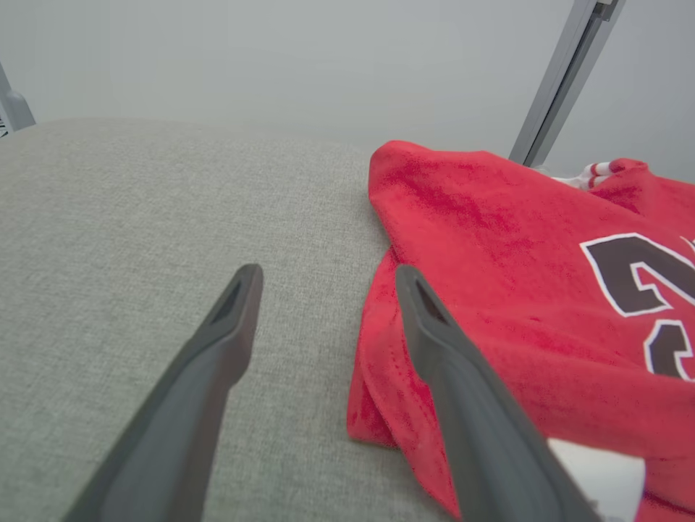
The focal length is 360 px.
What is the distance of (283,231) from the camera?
22.0 centimetres

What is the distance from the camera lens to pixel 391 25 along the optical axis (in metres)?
0.51

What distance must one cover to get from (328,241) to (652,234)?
17.8cm

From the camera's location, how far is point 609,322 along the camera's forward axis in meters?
0.16

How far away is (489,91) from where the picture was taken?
552 mm

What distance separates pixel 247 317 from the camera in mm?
86

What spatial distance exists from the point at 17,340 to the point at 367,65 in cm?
55.7

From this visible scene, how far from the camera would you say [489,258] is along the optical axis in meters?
0.19

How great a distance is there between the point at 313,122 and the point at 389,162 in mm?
457

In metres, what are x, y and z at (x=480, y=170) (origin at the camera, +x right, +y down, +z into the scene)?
(0.076, -0.052, 0.202)

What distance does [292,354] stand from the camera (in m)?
0.16

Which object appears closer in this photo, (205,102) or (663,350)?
(663,350)

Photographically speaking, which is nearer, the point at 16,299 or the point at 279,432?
the point at 279,432

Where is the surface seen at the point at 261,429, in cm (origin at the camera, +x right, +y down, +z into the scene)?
(-3.2, 6.3, 13.4)

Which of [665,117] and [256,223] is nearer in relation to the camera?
[256,223]

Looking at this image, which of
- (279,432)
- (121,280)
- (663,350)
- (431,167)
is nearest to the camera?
(279,432)

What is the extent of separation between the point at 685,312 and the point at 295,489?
193 mm

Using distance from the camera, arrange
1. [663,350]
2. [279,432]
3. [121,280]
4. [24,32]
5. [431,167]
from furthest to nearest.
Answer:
[24,32] → [431,167] → [121,280] → [663,350] → [279,432]

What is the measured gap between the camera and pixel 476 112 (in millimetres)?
576

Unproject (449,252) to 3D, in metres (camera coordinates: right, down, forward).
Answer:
(0.056, -0.005, 0.195)

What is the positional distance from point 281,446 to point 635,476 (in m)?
0.11

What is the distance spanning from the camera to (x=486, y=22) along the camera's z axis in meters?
0.49

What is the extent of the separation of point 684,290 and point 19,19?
37.43 inches
